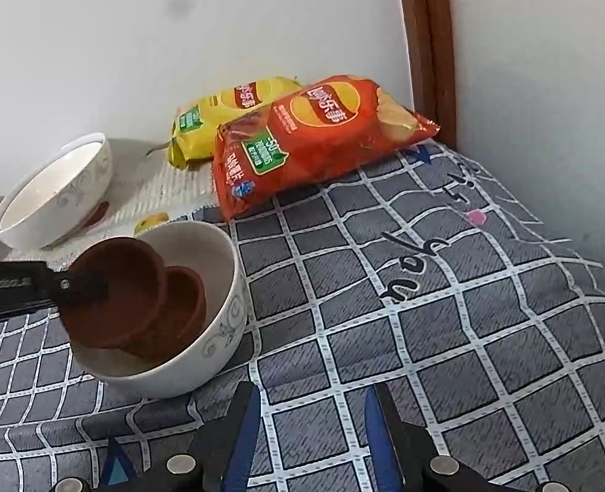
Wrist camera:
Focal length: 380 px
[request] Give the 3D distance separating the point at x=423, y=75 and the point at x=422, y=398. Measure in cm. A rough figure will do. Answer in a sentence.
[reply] The vector from the point at x=423, y=75 to the point at x=422, y=398 has a length of 48 centimeters.
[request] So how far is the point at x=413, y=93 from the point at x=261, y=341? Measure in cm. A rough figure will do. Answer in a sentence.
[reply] Between the point at x=413, y=93 and the point at x=261, y=341, the distance is 48 centimeters.
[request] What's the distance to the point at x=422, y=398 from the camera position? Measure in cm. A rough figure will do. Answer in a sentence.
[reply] The point at x=422, y=398 lies at roughly 18 centimeters from the camera.
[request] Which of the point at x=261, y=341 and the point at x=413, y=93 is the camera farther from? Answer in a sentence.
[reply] Comparing the point at x=261, y=341 with the point at x=413, y=93, the object at greater depth is the point at x=413, y=93.
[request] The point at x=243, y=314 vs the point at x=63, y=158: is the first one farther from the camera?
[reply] no
